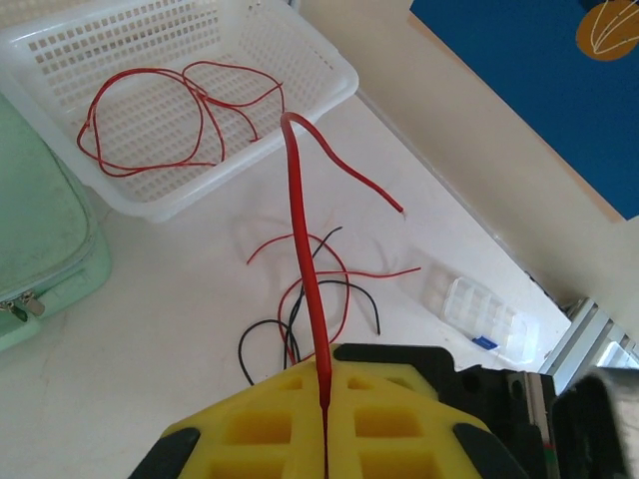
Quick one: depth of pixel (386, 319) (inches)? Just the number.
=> 19.2
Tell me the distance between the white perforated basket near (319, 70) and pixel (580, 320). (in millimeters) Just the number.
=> 520
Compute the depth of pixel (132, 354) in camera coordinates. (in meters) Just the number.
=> 0.397
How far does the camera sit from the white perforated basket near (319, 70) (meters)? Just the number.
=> 0.539
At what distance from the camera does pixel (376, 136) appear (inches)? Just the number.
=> 24.4
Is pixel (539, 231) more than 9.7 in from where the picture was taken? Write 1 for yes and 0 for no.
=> 1
